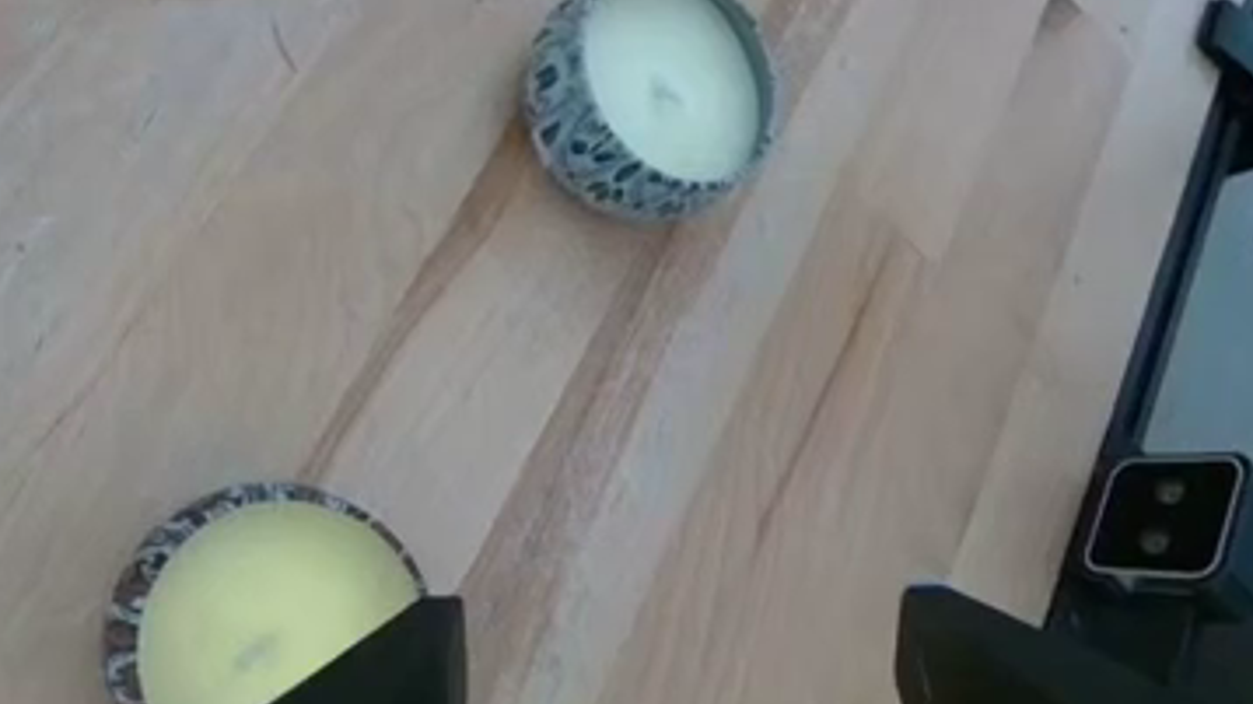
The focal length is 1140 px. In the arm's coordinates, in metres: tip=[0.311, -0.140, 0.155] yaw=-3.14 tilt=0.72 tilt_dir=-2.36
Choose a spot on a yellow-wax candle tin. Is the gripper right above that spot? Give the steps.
Yellow-wax candle tin: at (257, 621)
Spot straight below the gripper: (266, 610)
Error right in the image: about -0.002 m
Error up in the image: about -0.002 m
Image right, in the arm's axes = (cos(yaw), sin(yaw)) = (cos(-3.14), sin(-3.14)) = (-1.000, -0.002)
Image up, in the arm's axes = (-sin(yaw), cos(yaw)) = (0.002, -1.000)
Move = error right * image right + error up * image up = -0.002 * (-1.000, -0.002) + (-0.002) * (0.002, -1.000) = (0.002, 0.002) m
New position = tip + move = (0.311, -0.140) + (0.002, 0.002) = (0.313, -0.138) m
Length of the move = sqrt(0.002^2 + 0.002^2) = 0.003 m
Lined up (within 0.02 m)? 0.003 < 0.02, so yes
